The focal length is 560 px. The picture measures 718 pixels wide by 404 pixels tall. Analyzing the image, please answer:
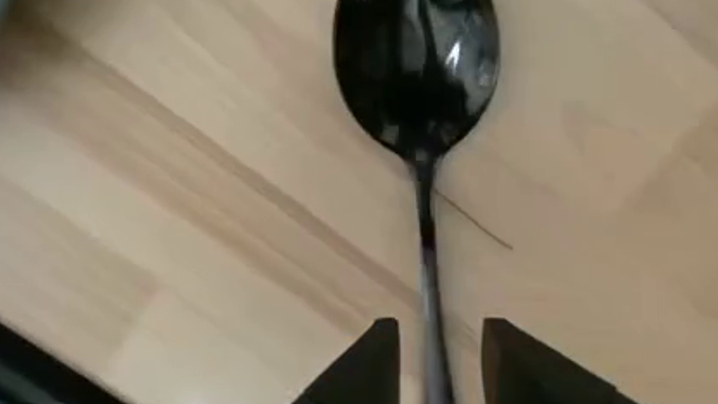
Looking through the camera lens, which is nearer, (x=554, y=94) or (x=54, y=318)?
(x=554, y=94)

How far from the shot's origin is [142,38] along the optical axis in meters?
0.148

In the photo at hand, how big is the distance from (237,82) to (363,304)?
69mm

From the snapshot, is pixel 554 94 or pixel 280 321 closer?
pixel 554 94

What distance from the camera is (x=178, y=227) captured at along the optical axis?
0.162m

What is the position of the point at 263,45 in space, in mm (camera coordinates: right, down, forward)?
(-23, -38, 144)

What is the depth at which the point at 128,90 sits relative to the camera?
6.01 inches

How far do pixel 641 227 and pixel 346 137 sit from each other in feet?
0.263

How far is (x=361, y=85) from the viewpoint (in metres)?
0.135

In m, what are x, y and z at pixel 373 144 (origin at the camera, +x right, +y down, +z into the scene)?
(0.004, -0.015, 0.146)

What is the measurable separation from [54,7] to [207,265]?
0.076 meters

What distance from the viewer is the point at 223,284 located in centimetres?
16.5

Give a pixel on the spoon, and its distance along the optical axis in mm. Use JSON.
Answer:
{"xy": [418, 52], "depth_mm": 130}

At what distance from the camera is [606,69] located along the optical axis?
0.435ft

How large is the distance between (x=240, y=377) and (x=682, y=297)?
5.17 inches

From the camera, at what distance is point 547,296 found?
15.0 cm

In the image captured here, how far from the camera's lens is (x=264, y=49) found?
5.68 inches

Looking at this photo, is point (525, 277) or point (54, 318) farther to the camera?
point (54, 318)
